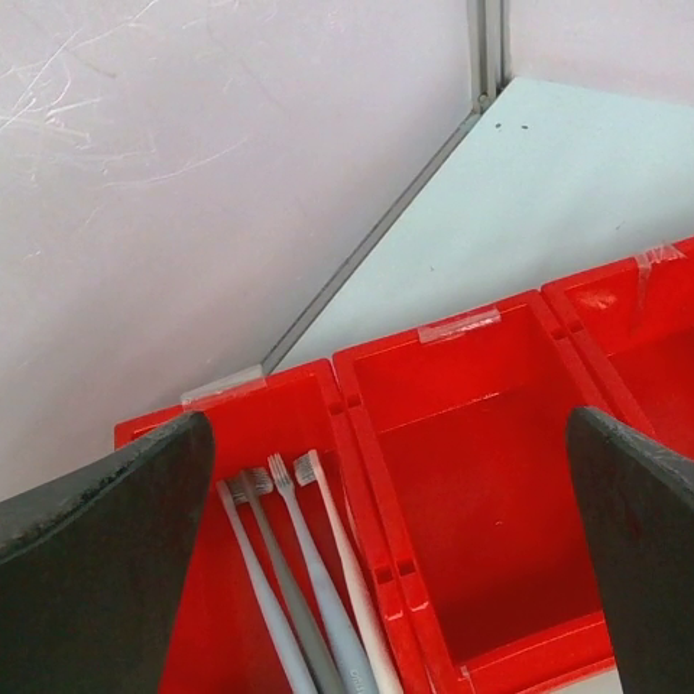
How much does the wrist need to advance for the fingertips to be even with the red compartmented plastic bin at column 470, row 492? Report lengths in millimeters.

85

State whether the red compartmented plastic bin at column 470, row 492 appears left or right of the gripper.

right

